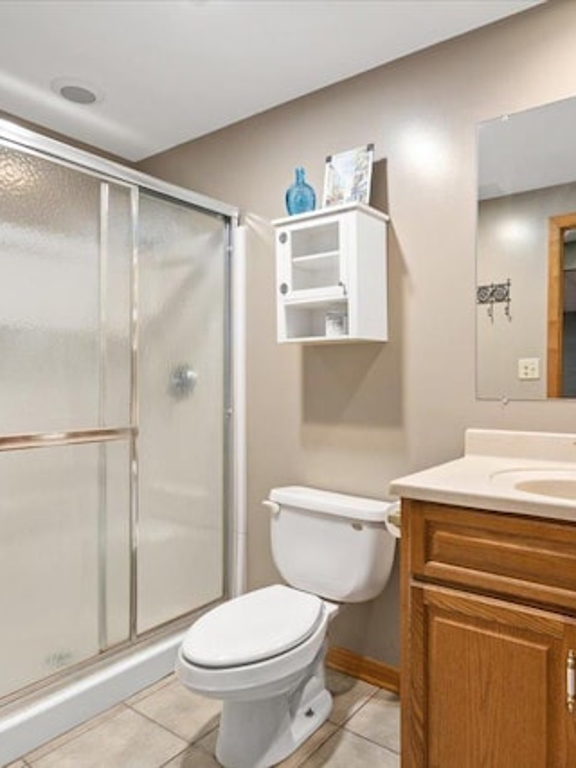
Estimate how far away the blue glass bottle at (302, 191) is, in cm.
201.0
